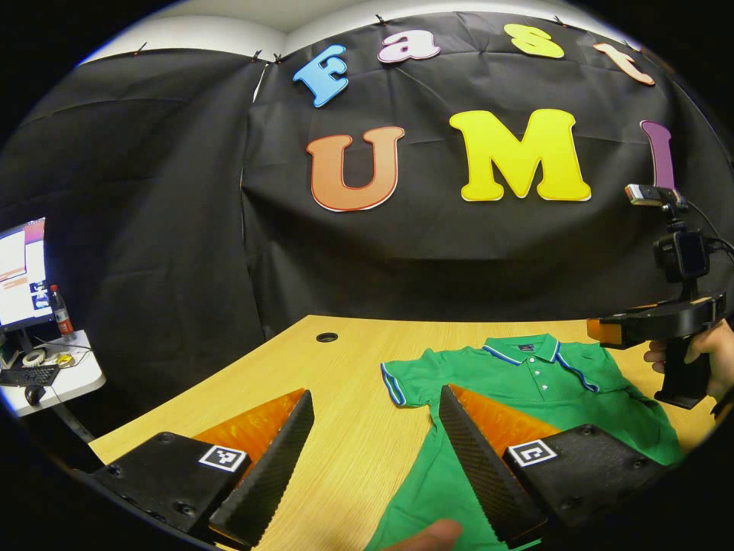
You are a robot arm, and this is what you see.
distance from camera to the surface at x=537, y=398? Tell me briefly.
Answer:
It's 25.8 centimetres away.
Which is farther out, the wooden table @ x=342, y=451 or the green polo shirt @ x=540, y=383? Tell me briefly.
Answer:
Farther: the green polo shirt
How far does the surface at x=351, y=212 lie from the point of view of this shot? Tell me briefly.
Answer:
I'd say 65.9 centimetres.
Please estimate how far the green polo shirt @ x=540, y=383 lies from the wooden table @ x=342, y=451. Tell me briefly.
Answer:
Approximately 32.6 centimetres.
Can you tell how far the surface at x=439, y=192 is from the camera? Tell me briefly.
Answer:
The surface at x=439, y=192 sits about 58.2 centimetres away.
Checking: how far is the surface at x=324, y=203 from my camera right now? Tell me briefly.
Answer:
Somewhere near 67.9 centimetres.
